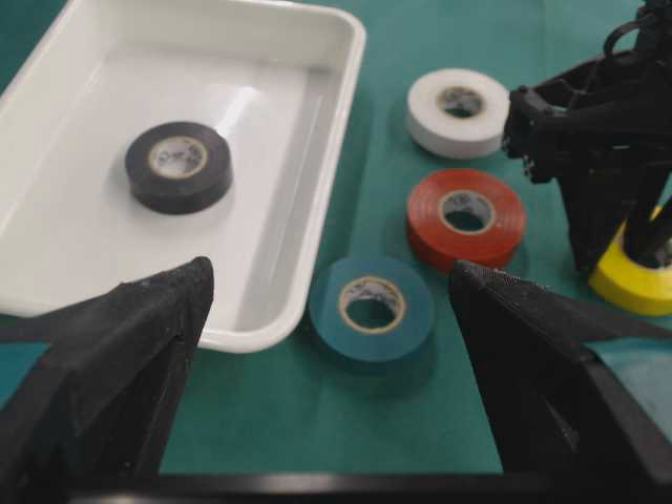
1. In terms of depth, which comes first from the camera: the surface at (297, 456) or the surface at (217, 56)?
surface at (297, 456)
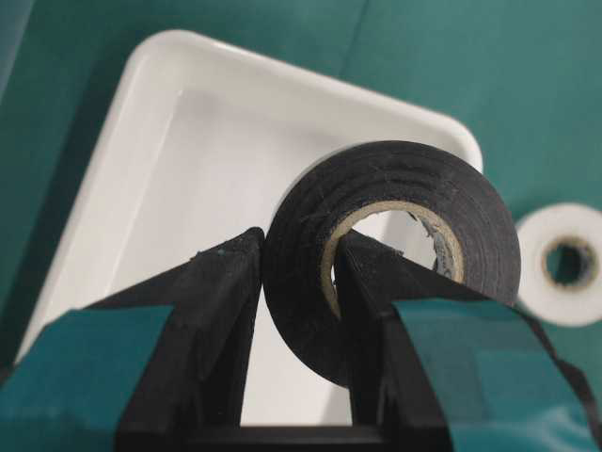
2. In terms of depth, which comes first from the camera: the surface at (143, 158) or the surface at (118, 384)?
surface at (118, 384)
